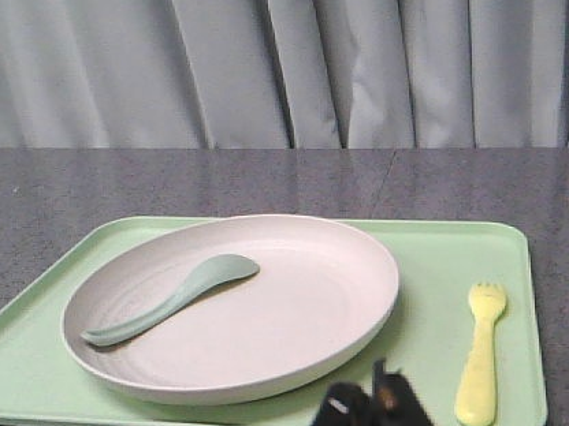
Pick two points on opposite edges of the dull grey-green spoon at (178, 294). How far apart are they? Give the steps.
Real span ≈ 13.6 cm
Endpoints: (88, 342), (247, 258)
Apparent span = √((247 - 88)² + (342 - 258)²) = 180 px
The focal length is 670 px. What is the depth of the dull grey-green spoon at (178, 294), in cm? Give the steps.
Distance from the camera = focal length × real span / apparent span = 670 × 13.6 / 180 = 50.6 cm
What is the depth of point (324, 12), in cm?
75.5
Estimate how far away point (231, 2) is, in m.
0.747
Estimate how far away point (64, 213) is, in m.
0.678
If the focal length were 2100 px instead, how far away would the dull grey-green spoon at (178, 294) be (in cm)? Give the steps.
Distance from the camera = focal length × real span / apparent span = 2100 × 13.6 / 180 = 158.7 cm
